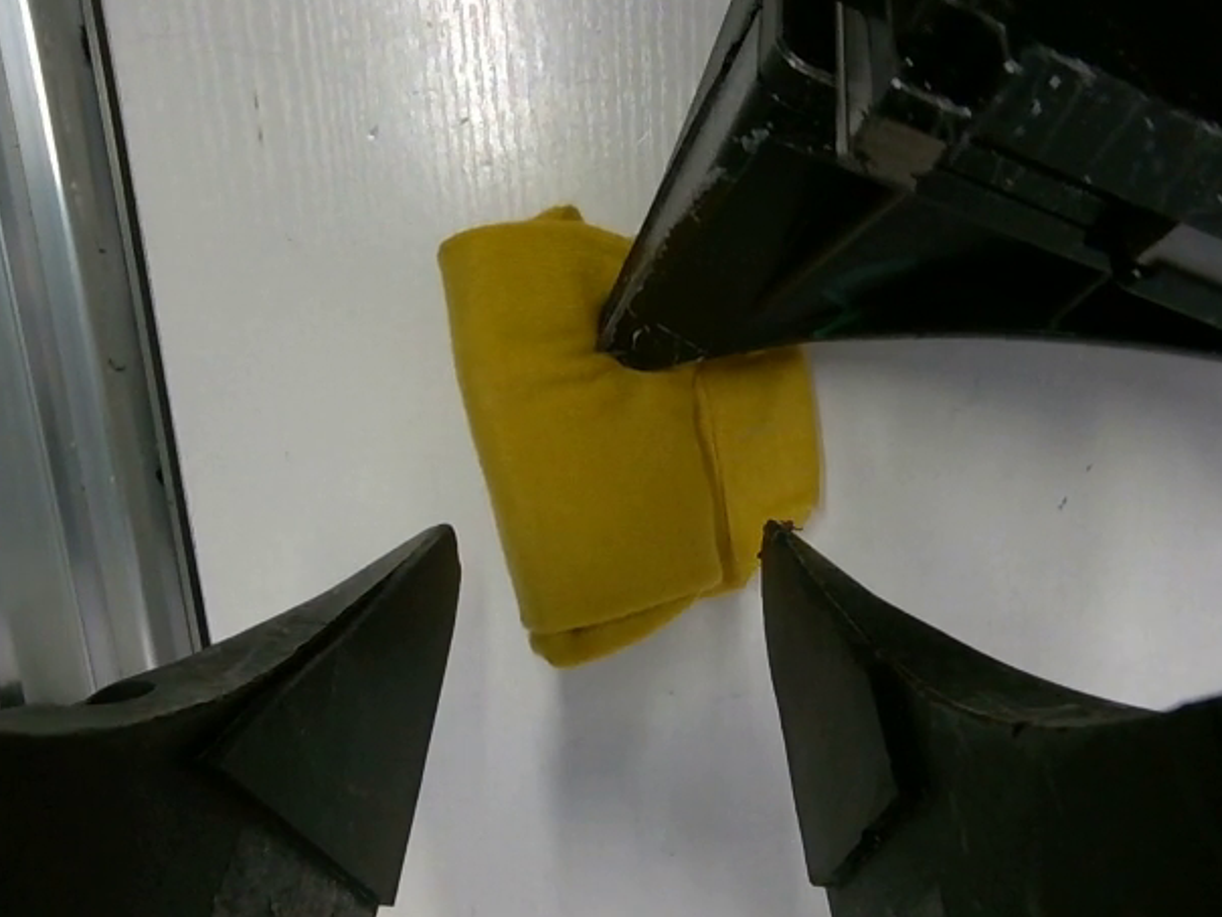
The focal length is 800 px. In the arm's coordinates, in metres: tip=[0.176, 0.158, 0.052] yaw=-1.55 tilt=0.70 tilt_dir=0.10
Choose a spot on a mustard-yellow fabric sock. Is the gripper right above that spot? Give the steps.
Mustard-yellow fabric sock: at (638, 482)
Going straight down, the gripper lands at: (612, 526)
Offset right in the image ~ 0.005 m
Offset up in the image ~ 0.008 m
Image right, in the arm's axes = (cos(yaw), sin(yaw)) = (cos(-1.55), sin(-1.55)) = (0.021, -1.000)
Image up, in the arm's axes = (-sin(yaw), cos(yaw)) = (1.000, 0.021)
Move = offset right * image right + offset up * image up = 0.005 * (0.021, -1.000) + 0.008 * (1.000, 0.021) = (0.008, -0.005) m
Goal = tip + move = (0.176, 0.158) + (0.008, -0.005) = (0.184, 0.153) m
Distance to move = sqrt(0.008**2 + (-0.005)**2) = 0.009 m
Lined up (within 0.02 m)? 0.009 < 0.02, so yes
